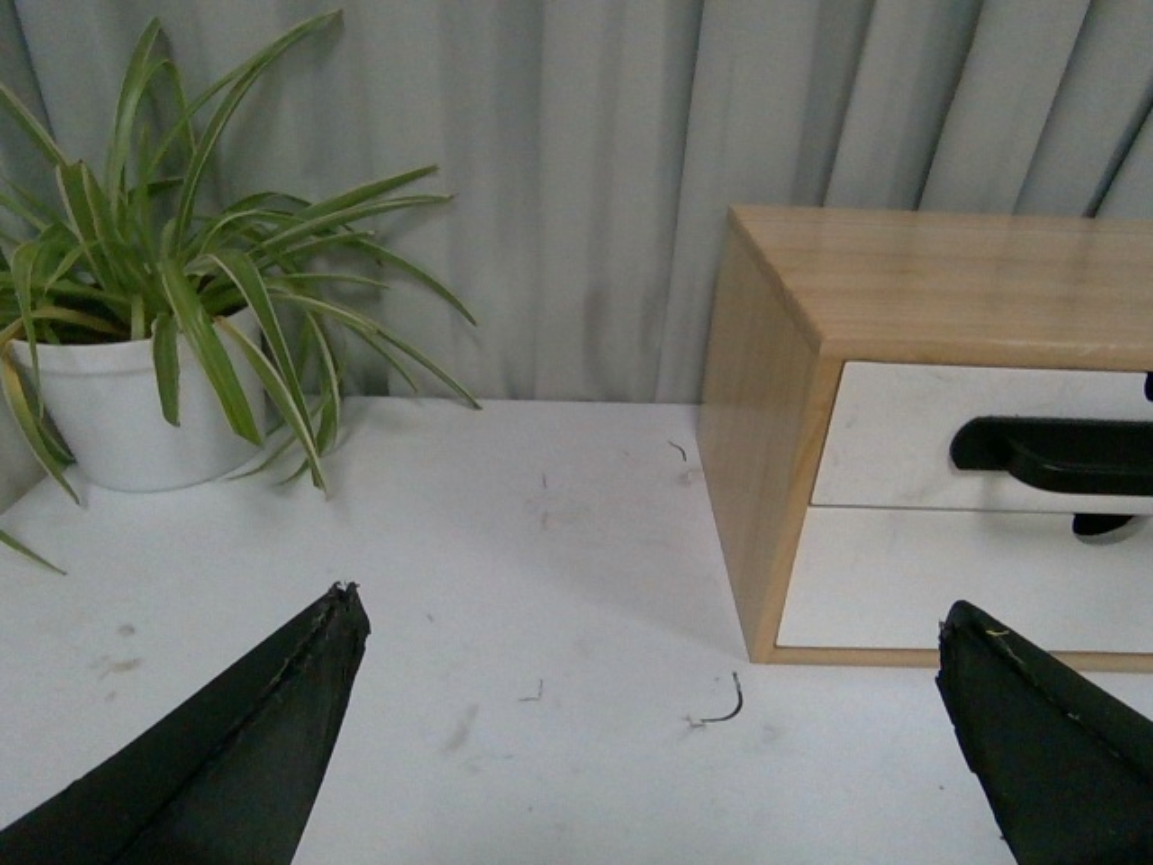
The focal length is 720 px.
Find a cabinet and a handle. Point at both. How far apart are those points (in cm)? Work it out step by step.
Cabinet: pixel (775, 399), depth ≈ 38.2 cm
Handle: pixel (1063, 453), depth ≈ 32.5 cm
Offset in the image plane ≈ 12.0 cm
Depth offset = 38.2 - 32.5 = 5.7 cm
Straight-line distance = sqrt(offset in the image plane^2 + depth offset^2) = sqrt(12.0^2 + 5.7^2) = 13.3 cm
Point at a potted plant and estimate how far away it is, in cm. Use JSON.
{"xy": [127, 386], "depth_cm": 47.1}
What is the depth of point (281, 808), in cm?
8.1
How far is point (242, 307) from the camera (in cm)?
51.6
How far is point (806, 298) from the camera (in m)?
0.356
